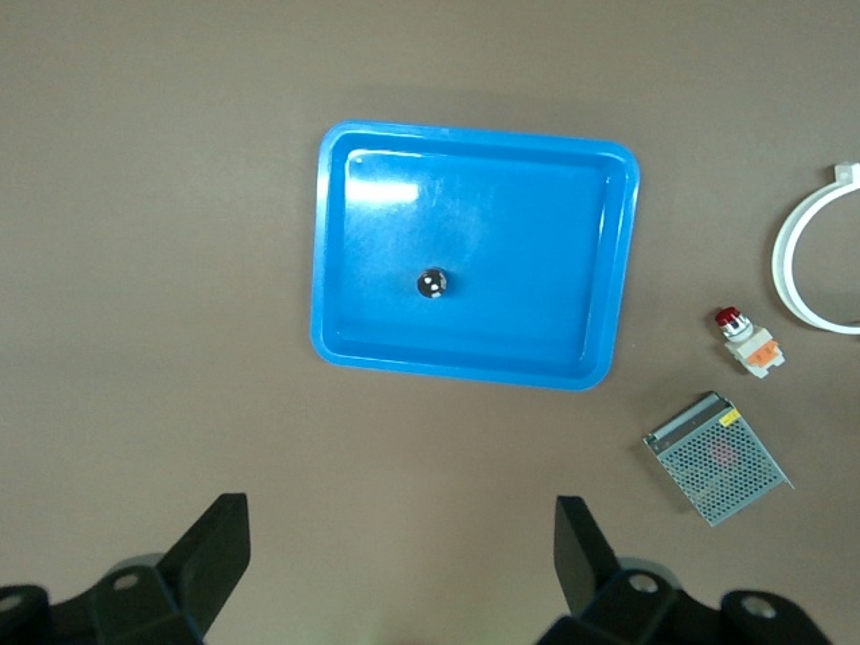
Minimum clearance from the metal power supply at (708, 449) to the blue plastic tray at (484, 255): 9.3 cm
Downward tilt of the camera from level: 79 degrees
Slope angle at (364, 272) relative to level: 0 degrees
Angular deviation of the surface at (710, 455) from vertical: 89 degrees
